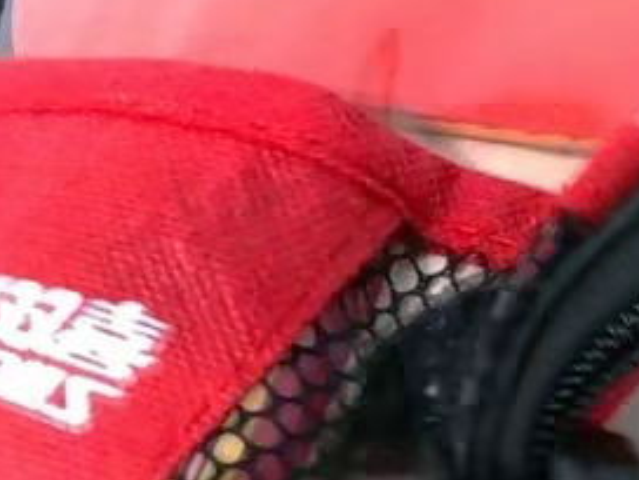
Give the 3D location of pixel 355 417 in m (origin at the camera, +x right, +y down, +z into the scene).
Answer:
(0.003, 0.016, 0.085)

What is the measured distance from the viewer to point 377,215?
9.5 cm

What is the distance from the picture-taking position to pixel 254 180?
3.85 inches

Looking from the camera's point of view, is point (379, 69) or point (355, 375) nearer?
point (355, 375)

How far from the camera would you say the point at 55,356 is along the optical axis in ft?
0.314

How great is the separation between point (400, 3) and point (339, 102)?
0.112ft

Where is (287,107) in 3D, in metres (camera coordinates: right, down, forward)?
(-0.003, -0.014, 0.101)

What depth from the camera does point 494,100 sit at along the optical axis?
110 millimetres

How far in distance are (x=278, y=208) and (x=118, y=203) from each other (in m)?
0.020

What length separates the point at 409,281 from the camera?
9.2 cm

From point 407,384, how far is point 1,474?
0.040m

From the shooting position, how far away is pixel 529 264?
3.33 inches

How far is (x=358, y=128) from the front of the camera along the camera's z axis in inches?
3.90

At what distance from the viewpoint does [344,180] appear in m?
0.097

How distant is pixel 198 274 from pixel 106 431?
0.018m

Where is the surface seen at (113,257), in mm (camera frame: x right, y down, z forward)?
(-22, 2, 101)

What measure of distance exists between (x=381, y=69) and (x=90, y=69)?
36 millimetres

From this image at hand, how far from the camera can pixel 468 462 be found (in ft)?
0.258

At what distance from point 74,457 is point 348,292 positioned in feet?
0.100
